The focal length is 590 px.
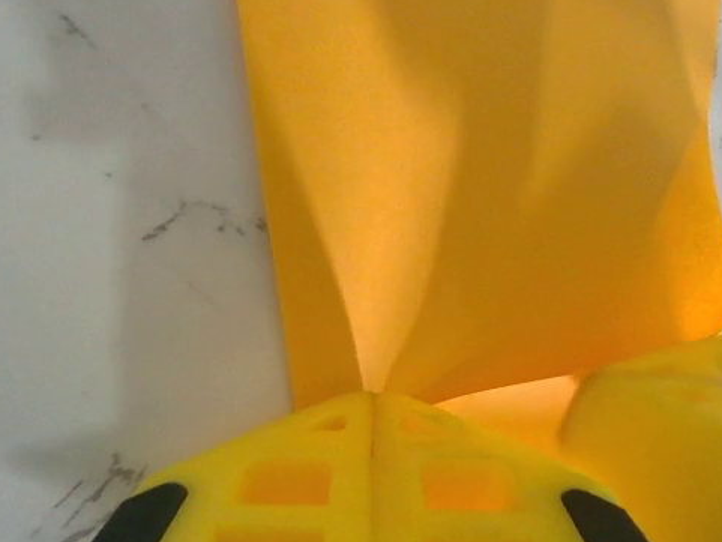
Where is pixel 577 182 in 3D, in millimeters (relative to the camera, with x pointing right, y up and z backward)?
(38, 16, -103)

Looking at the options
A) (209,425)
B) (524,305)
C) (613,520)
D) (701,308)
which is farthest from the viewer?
(701,308)

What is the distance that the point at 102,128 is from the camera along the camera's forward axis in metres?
0.063

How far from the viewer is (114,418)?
73mm

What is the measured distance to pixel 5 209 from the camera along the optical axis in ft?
0.198

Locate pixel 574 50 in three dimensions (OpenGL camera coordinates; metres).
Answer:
(0.035, 0.036, -0.094)

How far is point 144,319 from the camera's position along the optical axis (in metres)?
0.071

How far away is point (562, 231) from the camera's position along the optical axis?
10.4 cm

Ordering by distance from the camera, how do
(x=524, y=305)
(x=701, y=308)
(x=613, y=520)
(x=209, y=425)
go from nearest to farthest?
(x=613, y=520) < (x=209, y=425) < (x=524, y=305) < (x=701, y=308)

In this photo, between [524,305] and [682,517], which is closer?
[682,517]

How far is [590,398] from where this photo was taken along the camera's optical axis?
0.091 meters

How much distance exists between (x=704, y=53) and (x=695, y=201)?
3.0 cm

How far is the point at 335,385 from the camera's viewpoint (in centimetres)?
8.9

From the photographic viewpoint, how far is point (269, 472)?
7.2 cm

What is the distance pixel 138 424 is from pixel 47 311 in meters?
0.019

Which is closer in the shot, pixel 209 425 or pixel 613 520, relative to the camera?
pixel 613 520

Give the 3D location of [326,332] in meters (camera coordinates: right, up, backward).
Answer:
(-0.005, -0.009, -0.085)

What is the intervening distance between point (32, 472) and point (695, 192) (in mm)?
128

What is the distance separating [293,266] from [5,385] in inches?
1.41

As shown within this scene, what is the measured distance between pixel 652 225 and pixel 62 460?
110mm

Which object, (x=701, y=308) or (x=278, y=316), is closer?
(x=278, y=316)

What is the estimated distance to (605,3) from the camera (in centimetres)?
9.4
